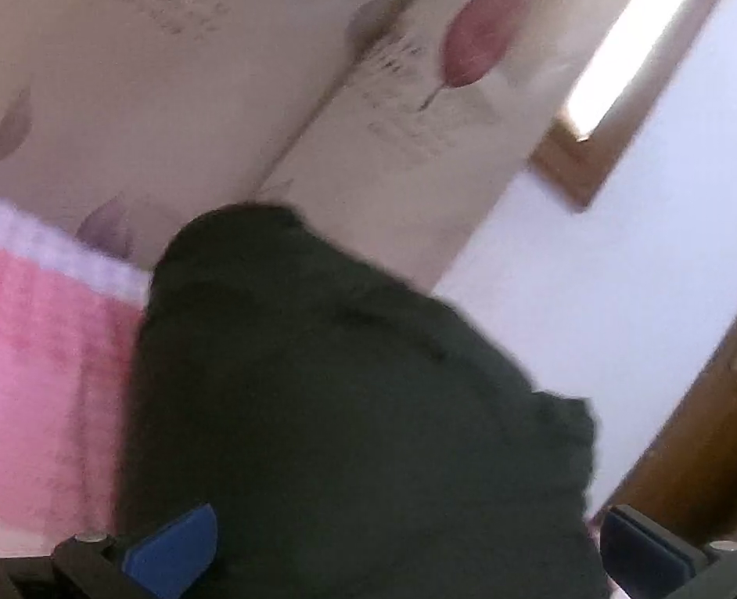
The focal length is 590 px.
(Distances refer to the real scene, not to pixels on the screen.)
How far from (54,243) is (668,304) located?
2.910 feet

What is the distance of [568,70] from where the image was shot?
2.024 feet

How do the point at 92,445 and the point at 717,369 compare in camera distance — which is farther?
the point at 717,369

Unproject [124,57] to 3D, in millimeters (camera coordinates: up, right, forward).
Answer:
(236, -235, 494)

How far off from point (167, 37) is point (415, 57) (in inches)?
9.62

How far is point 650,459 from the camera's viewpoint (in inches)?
40.48

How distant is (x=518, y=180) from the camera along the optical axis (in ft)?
2.359

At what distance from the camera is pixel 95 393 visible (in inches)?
12.60

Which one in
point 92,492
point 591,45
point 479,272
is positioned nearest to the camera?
point 92,492

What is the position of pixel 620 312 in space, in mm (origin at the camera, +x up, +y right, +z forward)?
(-15, 393, 863)

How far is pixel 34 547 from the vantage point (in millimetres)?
190

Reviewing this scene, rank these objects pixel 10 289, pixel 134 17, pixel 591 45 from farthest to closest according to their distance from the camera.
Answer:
1. pixel 591 45
2. pixel 134 17
3. pixel 10 289

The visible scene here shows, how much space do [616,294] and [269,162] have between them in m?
0.560

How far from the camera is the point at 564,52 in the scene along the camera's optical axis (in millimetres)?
604

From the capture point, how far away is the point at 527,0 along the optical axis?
558mm

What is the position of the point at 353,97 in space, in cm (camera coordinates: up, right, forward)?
(20.6, -1.7, 57.3)

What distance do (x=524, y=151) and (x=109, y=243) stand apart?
1.507 ft

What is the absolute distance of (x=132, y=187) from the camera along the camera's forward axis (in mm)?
553

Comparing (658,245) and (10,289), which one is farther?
(658,245)

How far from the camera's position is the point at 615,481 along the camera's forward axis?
1.029 meters

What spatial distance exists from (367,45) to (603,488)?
0.893m

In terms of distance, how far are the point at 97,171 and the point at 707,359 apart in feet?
3.439

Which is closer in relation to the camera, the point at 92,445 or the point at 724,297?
the point at 92,445
